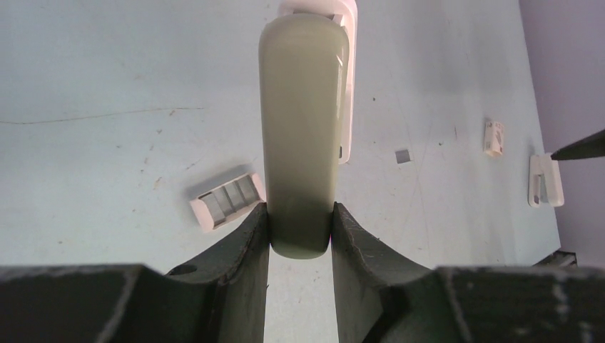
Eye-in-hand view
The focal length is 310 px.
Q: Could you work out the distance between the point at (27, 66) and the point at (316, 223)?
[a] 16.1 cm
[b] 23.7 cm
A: b
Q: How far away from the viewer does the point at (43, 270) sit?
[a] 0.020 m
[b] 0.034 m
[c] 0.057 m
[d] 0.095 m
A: b
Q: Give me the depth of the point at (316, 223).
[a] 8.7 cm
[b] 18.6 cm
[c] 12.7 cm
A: c
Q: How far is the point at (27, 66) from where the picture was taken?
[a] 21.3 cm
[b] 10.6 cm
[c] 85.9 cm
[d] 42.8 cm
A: a
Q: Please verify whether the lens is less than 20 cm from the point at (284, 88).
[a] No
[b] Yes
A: b
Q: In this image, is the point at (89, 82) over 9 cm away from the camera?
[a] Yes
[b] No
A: a
